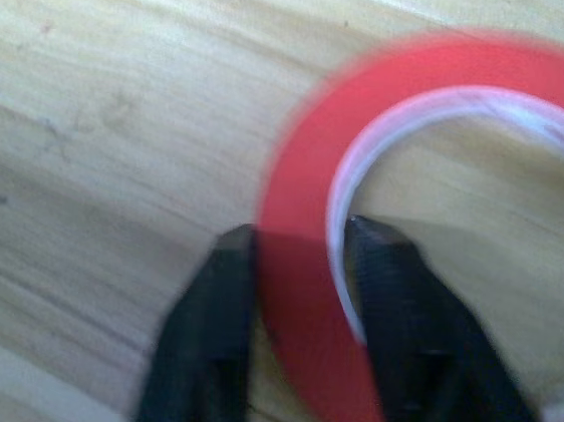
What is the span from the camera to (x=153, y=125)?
0.379 ft

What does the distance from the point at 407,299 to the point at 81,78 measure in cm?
11.4

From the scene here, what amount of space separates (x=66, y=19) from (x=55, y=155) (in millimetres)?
49

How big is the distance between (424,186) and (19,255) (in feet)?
0.373

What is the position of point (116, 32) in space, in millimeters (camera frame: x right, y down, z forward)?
(-54, -58, 124)

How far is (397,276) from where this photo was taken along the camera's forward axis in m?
0.073

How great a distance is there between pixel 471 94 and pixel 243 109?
0.210 feet

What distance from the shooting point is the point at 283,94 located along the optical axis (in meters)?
0.119

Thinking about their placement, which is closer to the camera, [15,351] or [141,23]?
[15,351]

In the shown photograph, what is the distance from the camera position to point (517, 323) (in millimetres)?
101

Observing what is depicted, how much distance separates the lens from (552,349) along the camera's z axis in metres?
0.099

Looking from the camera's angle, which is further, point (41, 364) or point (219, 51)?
point (219, 51)

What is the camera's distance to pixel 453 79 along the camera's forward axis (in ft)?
0.357

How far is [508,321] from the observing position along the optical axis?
101 mm

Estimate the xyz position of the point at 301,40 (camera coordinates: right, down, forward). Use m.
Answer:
(0.006, -0.054, 0.123)

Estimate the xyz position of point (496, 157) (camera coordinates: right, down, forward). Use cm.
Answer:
(6.0, -1.5, 11.2)

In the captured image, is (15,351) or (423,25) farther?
(423,25)

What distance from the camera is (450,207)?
10.8 centimetres

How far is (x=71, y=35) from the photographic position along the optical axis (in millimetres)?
124

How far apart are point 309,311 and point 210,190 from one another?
1.74 inches

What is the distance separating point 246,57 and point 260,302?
0.249 feet
